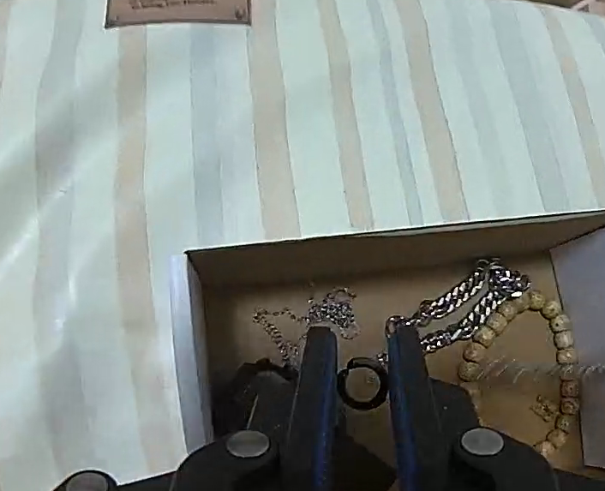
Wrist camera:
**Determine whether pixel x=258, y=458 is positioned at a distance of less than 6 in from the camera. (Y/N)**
Y

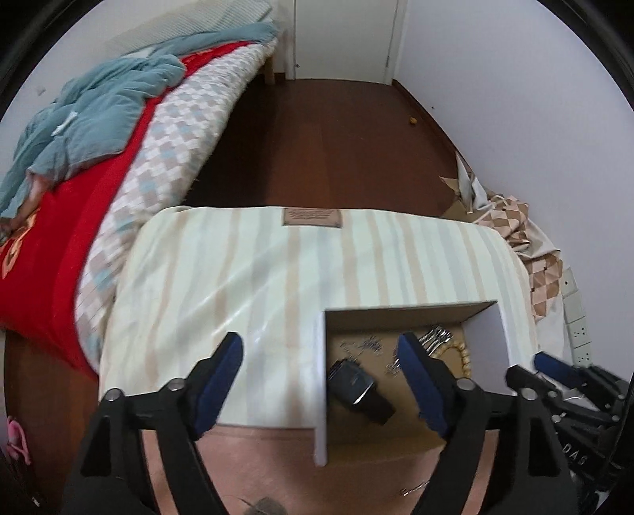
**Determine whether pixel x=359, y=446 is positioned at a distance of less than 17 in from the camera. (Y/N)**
Y

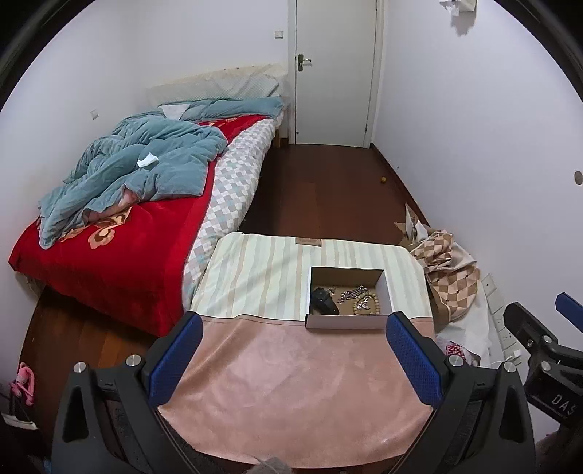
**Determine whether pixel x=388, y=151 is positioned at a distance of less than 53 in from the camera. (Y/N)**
N

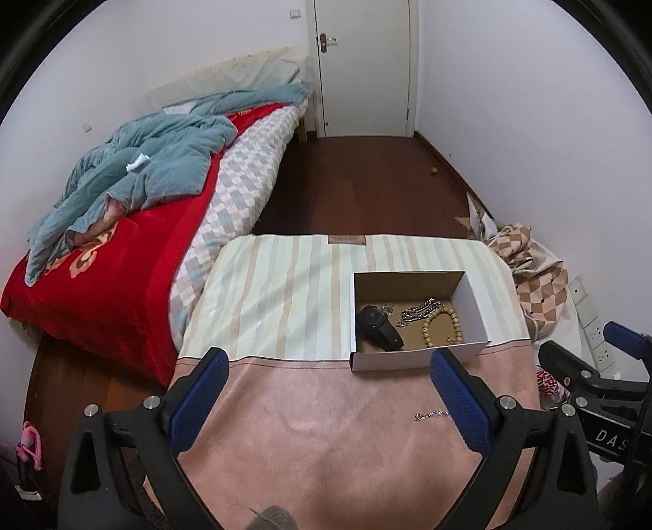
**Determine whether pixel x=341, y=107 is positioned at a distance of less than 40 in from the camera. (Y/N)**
N

